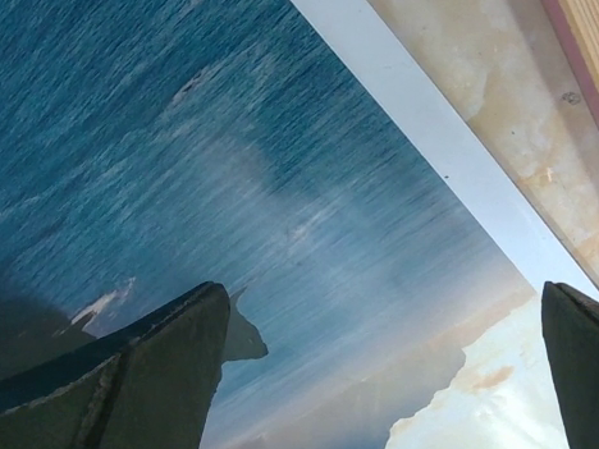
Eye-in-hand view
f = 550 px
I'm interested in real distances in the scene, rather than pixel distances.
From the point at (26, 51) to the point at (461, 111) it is 5.2 inches.
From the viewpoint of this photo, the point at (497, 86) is 6.4 inches away.
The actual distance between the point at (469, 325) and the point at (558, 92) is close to 3.5 inches.
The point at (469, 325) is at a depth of 7.8 inches.
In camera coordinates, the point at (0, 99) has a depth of 7.3 inches.
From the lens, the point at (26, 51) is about 7.0 inches away.
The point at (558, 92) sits 6.3 inches from the camera.
